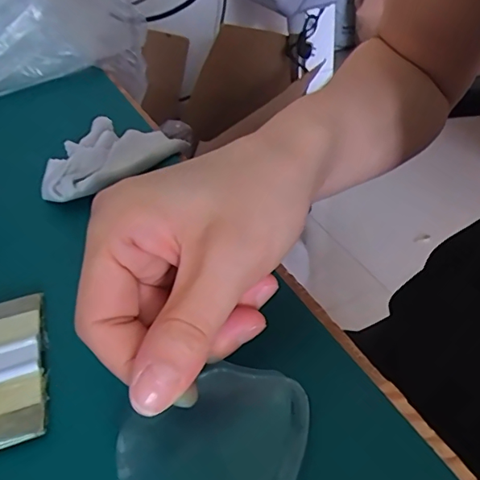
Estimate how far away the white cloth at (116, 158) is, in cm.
31.5
